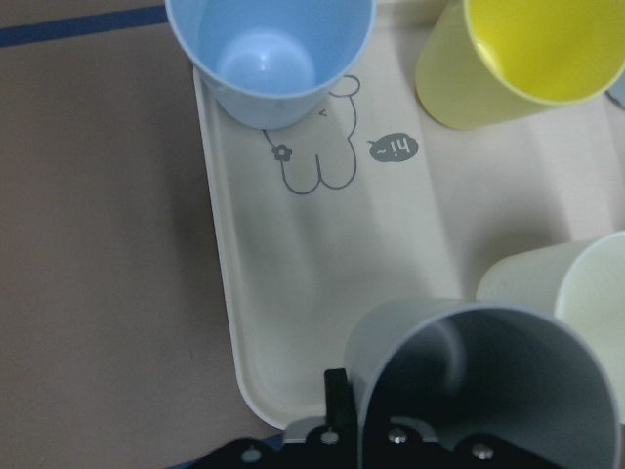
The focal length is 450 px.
point (222, 334) distance to camera (inches): 9
point (273, 419)–point (27, 208) distance (inches): 6
point (509, 135) distance from viewpoint (inches): 10
point (193, 335) z distance from camera (inches): 9
point (413, 379)/point (192, 175) closer to camera: point (413, 379)
